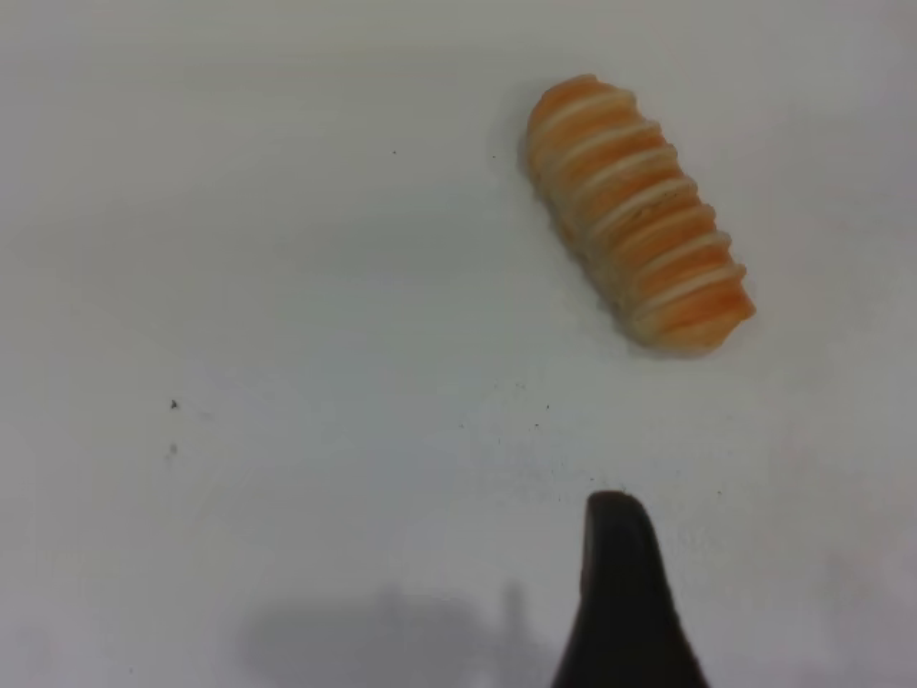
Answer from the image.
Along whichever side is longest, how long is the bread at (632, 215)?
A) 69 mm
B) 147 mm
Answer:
B
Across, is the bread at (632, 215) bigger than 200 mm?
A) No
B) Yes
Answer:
A
